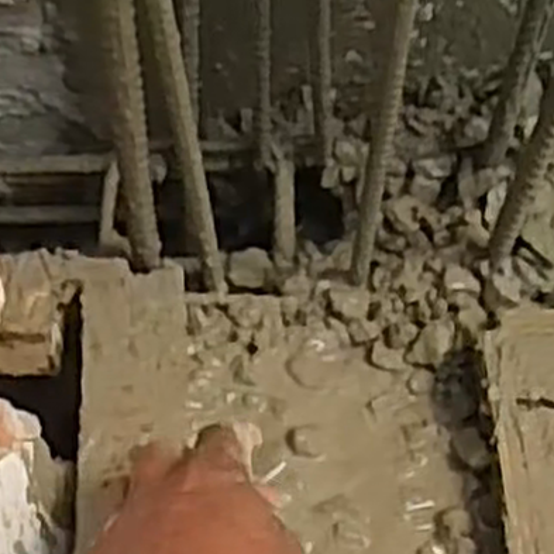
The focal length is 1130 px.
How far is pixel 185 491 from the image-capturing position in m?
0.396

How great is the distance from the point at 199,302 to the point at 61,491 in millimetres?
145

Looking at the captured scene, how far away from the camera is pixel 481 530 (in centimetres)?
58.7

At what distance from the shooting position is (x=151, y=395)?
0.591 m

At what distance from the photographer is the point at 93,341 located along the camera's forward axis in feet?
1.977

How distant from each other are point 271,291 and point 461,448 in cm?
15.4

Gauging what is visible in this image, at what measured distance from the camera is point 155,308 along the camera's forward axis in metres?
0.612

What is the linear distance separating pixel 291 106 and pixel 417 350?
0.198m

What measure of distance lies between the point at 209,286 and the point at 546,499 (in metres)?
0.234

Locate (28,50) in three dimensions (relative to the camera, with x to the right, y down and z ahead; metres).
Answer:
(-0.150, -0.137, 0.716)

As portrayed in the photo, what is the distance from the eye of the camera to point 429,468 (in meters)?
0.607

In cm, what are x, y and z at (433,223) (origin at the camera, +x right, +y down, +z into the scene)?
(9.4, -3.2, 67.9)

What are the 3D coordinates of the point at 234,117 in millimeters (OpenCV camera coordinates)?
(-28, -107, 781)

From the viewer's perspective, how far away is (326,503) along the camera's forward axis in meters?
0.596

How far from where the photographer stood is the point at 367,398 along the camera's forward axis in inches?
24.84

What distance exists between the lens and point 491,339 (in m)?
0.601

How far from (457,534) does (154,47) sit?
0.289 m
